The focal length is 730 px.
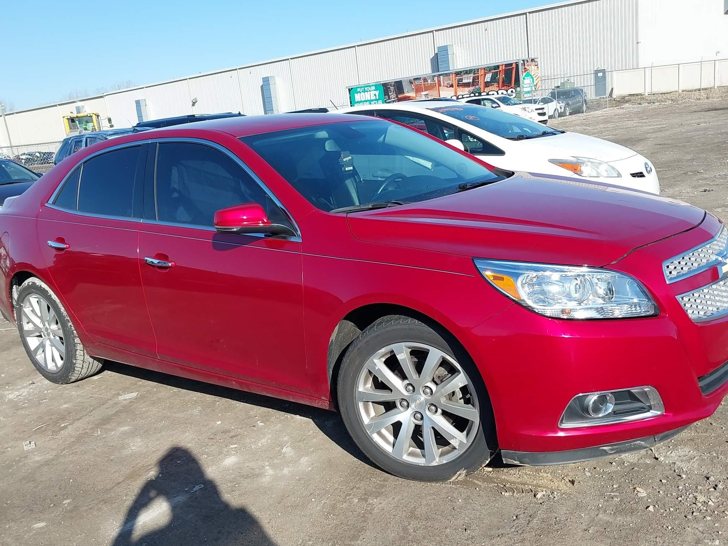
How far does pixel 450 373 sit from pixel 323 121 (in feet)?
6.77

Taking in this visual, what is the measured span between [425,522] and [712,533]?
1.15m

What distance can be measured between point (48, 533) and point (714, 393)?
10.1 ft

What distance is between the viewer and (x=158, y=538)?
327cm

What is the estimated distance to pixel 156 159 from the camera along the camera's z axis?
4.46m

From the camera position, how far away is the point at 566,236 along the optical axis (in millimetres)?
3098

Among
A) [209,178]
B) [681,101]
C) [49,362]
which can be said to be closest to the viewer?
[209,178]

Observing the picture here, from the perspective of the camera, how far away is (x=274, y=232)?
3657 millimetres

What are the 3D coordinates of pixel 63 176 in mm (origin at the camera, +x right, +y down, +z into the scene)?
(-2086, -669, 5157)

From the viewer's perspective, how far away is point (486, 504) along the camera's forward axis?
10.5 ft

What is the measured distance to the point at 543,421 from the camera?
2961mm

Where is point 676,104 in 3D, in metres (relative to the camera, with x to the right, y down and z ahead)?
(16.12, -8.67, 37.58)

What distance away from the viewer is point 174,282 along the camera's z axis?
415 centimetres

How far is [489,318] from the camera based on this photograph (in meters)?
2.98

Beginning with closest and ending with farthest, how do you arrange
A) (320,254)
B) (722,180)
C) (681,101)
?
1. (320,254)
2. (722,180)
3. (681,101)

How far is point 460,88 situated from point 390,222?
39882 mm

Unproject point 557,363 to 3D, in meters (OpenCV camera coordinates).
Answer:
(0.77, 0.36, 2.87)

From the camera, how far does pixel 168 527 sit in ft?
11.0

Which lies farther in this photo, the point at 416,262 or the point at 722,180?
the point at 722,180

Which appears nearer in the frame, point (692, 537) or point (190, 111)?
point (692, 537)

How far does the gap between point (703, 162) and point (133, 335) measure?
482 inches

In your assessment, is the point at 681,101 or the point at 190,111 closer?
the point at 681,101

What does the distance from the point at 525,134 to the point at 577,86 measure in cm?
3972
